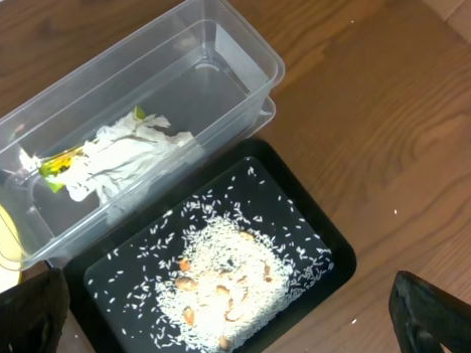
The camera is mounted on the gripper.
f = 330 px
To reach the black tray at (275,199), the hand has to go right.
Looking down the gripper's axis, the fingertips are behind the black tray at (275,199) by 11 in.
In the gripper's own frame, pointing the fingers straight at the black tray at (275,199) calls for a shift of 2 in to the right and 5 in down.
